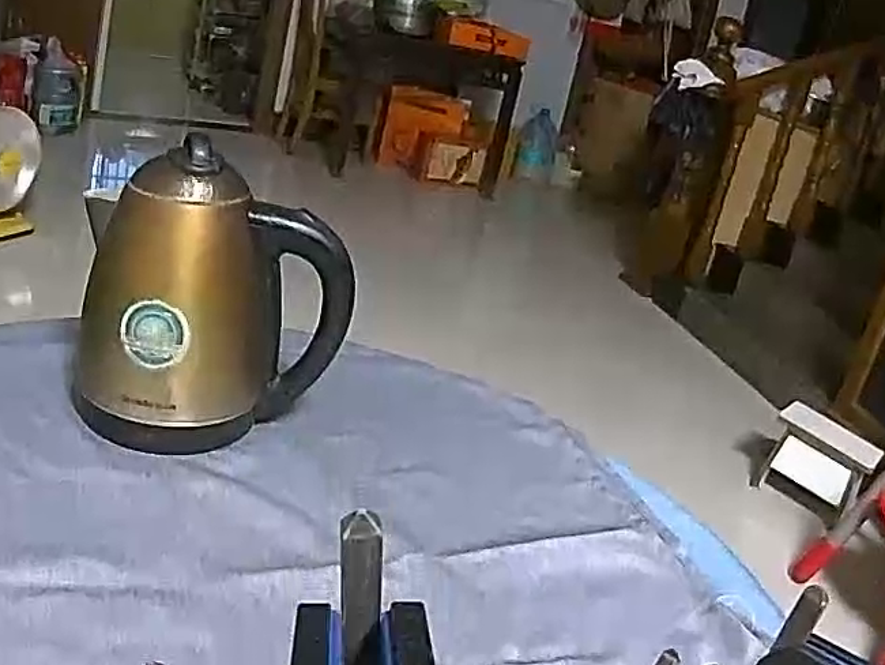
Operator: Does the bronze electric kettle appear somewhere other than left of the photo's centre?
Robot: no
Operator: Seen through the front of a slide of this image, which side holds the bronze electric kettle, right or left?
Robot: left
